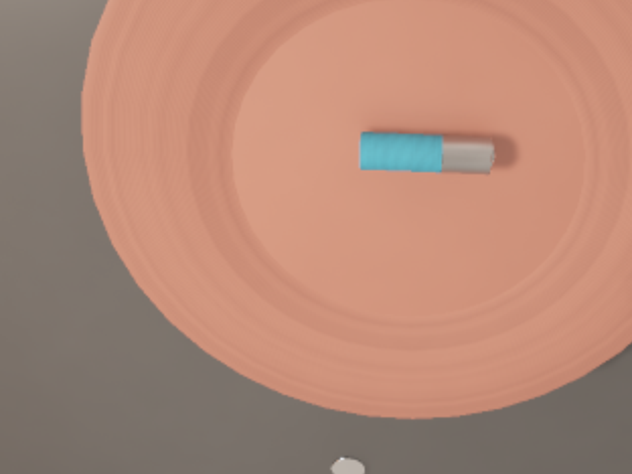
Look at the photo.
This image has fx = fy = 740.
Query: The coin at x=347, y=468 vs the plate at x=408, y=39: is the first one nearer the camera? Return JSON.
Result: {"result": false}
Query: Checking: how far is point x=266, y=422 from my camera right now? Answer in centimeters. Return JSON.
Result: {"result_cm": 39.2}
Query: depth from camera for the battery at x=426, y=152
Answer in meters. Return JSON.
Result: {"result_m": 0.276}
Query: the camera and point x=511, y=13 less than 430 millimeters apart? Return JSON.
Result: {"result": true}
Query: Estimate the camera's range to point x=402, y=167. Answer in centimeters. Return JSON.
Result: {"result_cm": 28.1}
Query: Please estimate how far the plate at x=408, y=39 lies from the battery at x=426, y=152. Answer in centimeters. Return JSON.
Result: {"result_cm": 4.1}
